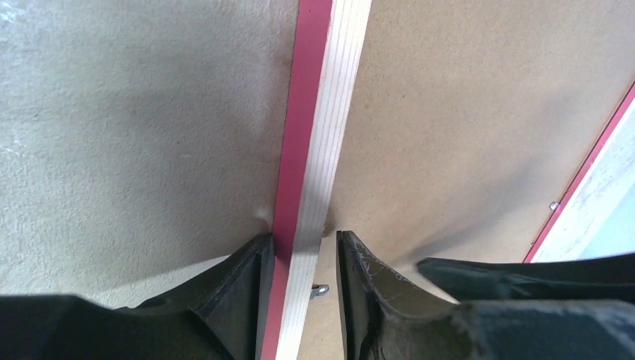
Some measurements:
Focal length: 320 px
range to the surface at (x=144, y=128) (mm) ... 100
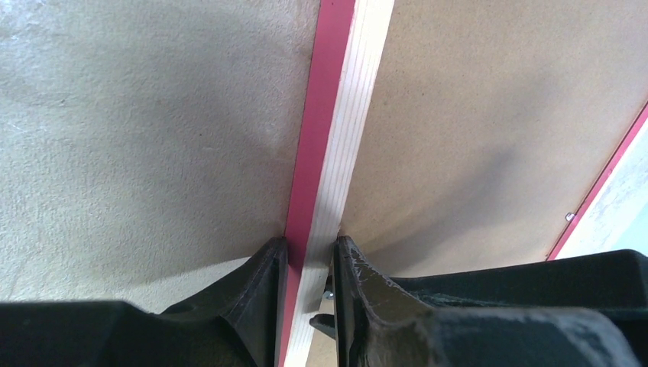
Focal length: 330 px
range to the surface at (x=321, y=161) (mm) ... 126
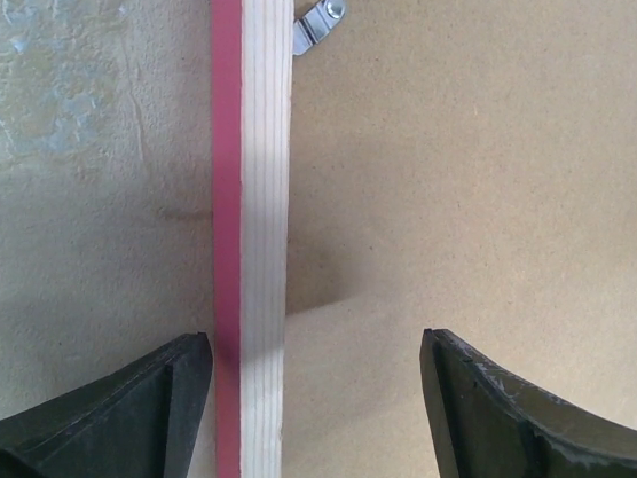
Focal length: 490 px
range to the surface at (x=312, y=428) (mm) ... 170
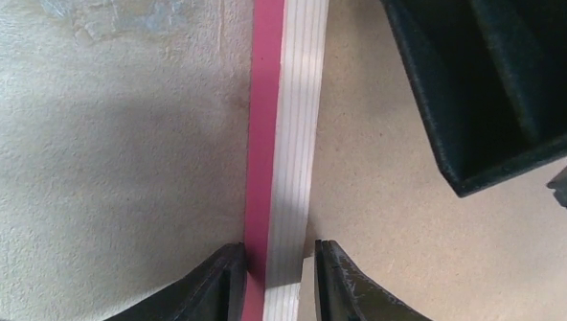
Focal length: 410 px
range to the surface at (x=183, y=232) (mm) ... 138
